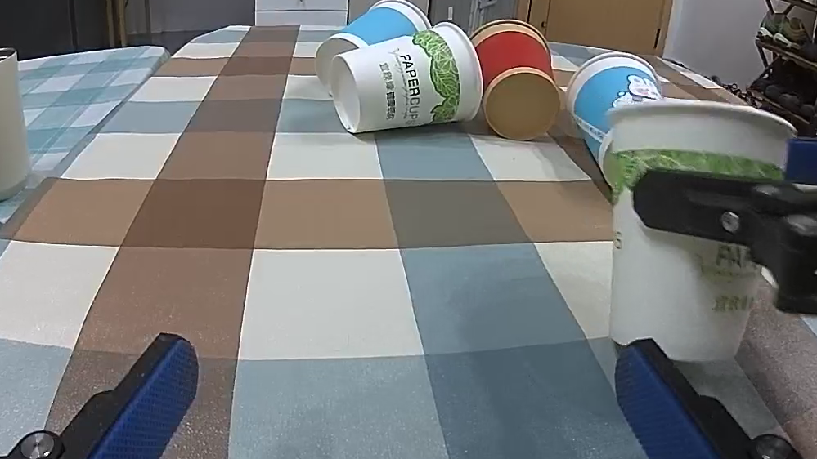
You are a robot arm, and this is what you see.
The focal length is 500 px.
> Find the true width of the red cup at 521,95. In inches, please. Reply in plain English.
The estimated width of the red cup at 521,95 is 2.1 in.
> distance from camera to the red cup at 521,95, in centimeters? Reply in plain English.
In this image, the depth of the red cup at 521,95 is roughly 35.6 cm.
